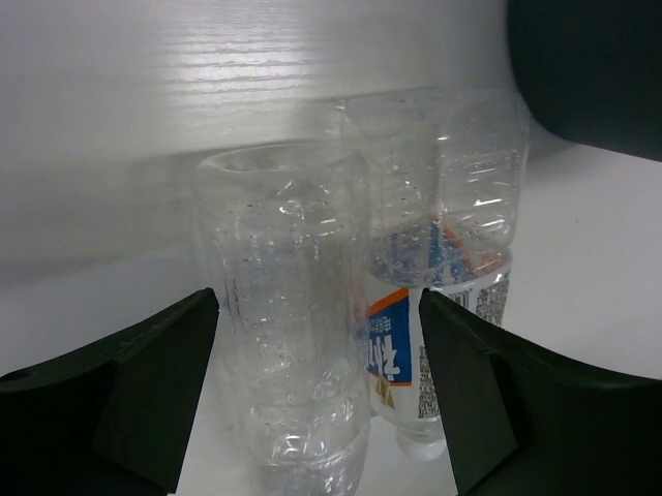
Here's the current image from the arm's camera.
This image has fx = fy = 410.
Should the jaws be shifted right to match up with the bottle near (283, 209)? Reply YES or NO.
NO.

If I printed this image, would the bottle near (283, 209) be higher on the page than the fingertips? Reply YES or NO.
YES.

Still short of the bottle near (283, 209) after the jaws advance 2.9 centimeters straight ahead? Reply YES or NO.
YES.

